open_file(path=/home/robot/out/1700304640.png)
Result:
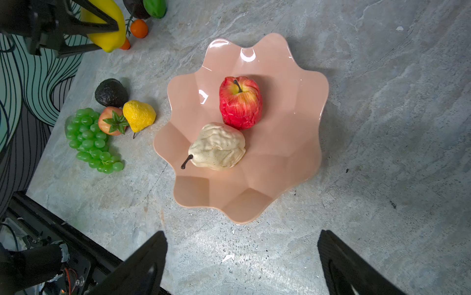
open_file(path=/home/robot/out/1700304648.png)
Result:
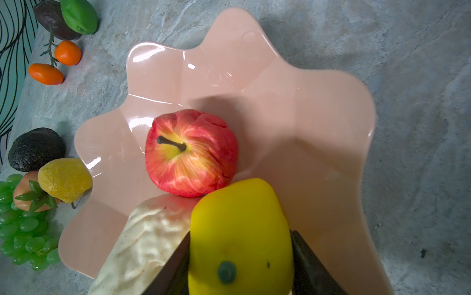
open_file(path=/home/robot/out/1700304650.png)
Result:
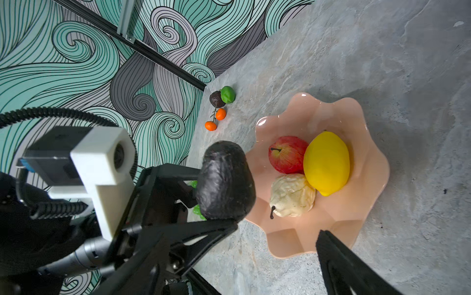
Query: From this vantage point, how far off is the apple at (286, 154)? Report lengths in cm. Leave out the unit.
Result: 27
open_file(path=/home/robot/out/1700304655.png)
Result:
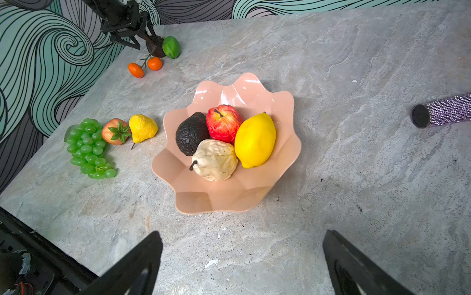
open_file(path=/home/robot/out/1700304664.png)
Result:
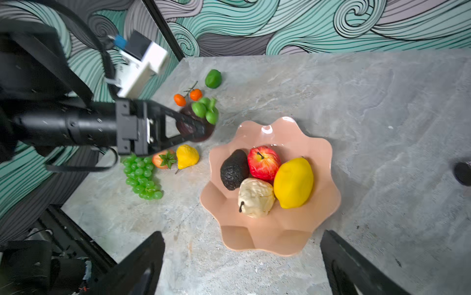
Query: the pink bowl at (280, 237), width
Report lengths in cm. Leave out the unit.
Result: 24
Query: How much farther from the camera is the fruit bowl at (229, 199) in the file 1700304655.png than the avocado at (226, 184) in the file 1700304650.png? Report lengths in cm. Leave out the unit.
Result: 11
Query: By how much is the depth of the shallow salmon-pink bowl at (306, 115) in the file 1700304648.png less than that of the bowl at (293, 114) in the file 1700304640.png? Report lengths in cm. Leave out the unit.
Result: 14
